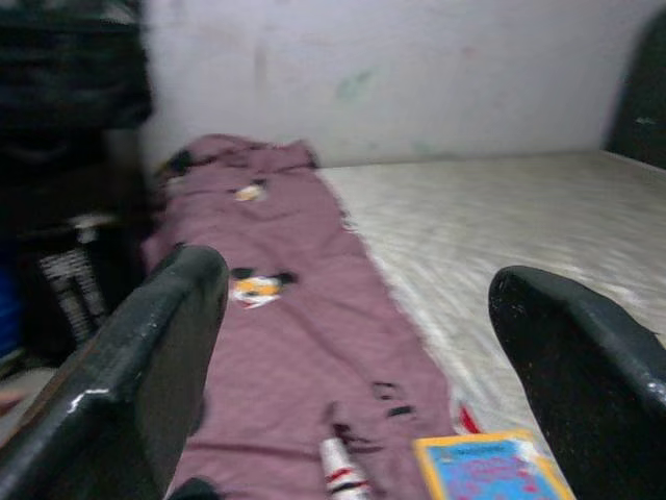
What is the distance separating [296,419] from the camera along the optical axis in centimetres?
50.6

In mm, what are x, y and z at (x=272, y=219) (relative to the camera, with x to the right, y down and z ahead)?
(-148, -72, 1003)

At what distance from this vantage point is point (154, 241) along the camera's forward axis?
117.2 centimetres

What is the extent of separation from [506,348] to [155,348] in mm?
74

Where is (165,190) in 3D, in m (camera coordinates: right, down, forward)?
(-0.490, -0.173, 1.230)

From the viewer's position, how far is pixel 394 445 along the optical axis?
458mm

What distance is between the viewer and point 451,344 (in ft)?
2.215

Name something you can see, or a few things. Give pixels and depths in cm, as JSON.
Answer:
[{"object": "small white tube", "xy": [342, 470], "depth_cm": 41.3}]

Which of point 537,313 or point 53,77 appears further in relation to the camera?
point 53,77

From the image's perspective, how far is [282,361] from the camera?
600mm

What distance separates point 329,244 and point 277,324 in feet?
0.898

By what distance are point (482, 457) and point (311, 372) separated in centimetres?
23.5

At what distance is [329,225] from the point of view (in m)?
0.980

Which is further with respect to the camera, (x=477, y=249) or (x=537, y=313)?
(x=477, y=249)

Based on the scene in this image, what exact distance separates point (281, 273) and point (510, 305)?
72.7 cm

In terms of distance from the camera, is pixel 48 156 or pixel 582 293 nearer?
pixel 582 293

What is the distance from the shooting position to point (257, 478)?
17.18 inches

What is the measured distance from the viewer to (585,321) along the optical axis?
0.069 metres
